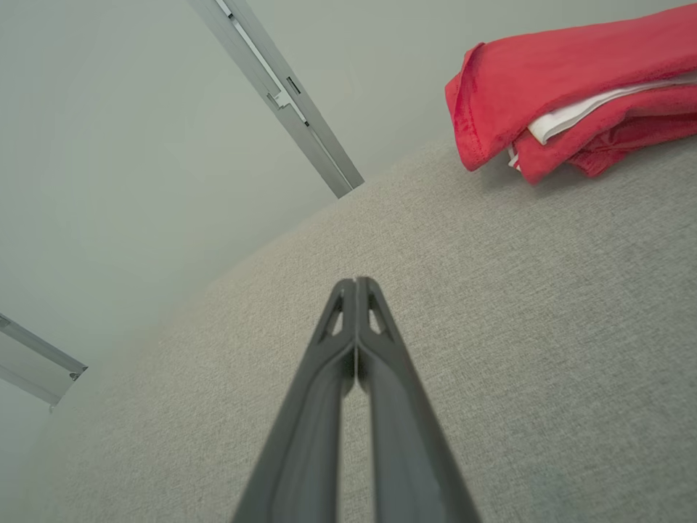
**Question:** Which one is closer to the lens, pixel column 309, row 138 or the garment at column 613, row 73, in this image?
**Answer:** Looks like the garment at column 613, row 73.

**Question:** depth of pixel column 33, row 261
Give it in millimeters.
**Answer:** Pixel column 33, row 261 sits about 800 mm away.

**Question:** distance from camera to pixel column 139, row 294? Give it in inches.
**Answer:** It's about 33.7 in away.

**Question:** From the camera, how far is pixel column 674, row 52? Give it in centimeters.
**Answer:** That's 20.7 cm.

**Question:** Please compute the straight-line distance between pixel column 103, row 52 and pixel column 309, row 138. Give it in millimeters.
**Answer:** Around 357 mm.

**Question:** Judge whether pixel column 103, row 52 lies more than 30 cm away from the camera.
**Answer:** yes

